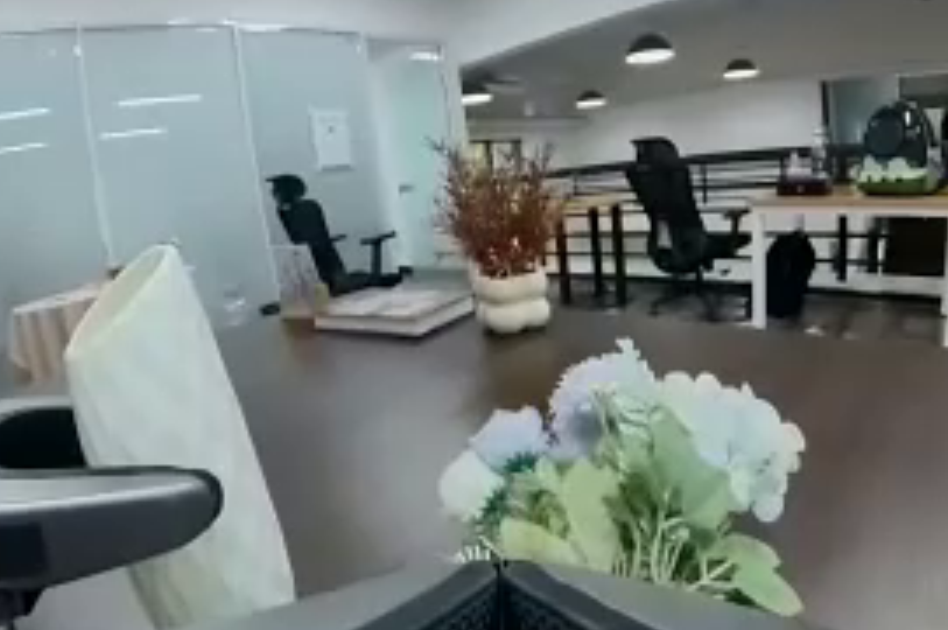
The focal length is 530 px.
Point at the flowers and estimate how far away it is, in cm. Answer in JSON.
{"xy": [641, 460], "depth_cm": 21.6}
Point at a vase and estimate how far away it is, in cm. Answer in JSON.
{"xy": [187, 435], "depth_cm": 17.7}
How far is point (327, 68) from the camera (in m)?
3.77
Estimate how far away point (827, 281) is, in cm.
310.5
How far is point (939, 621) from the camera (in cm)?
18.5
